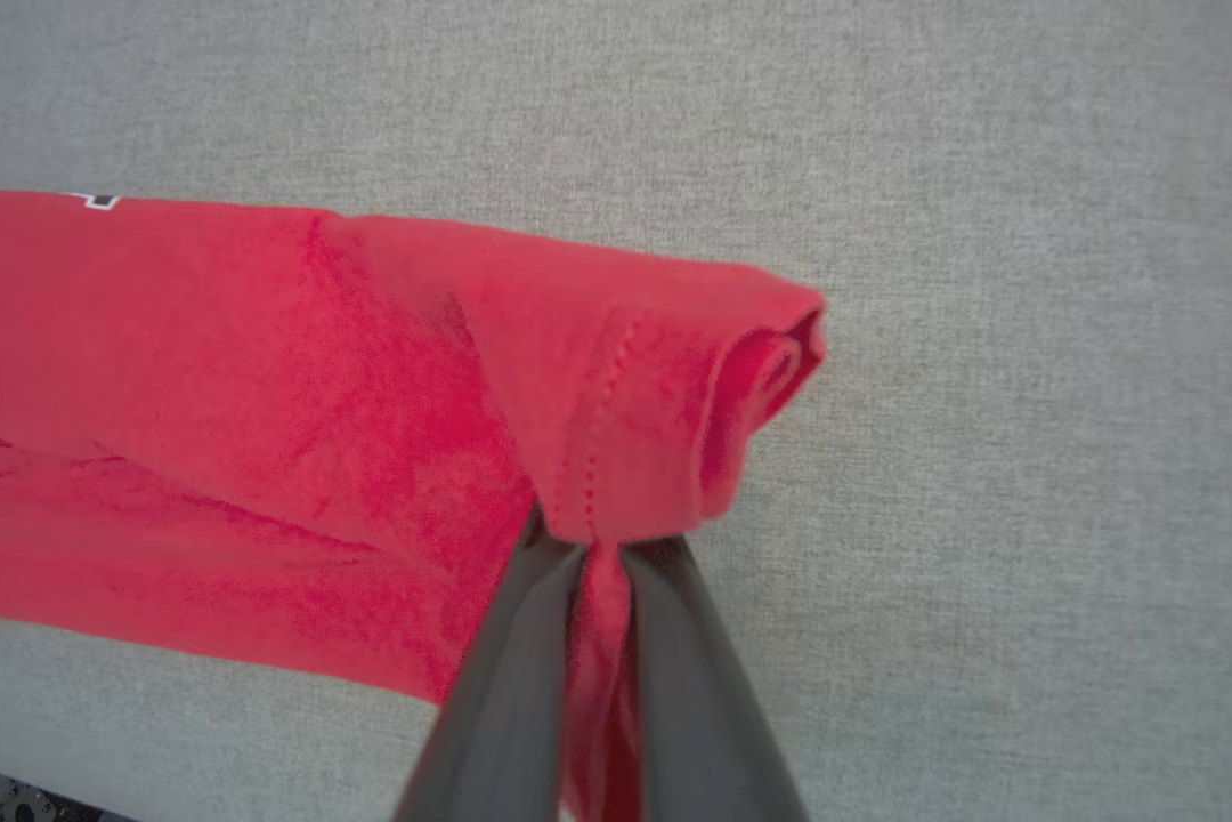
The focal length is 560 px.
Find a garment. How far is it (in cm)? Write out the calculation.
Location: (223, 418)
Opposite edges: (220, 655), (357, 217)
Size in the image = √((357 - 220)² + (655 - 217)²) = 459 px
Real size ≈ 14.6 cm
Depth = focal length · real size / size in the image = 560 · 14.6 / 459 = 17.8 cm
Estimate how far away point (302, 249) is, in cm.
16.9
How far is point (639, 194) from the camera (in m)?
0.157
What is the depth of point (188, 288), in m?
0.175
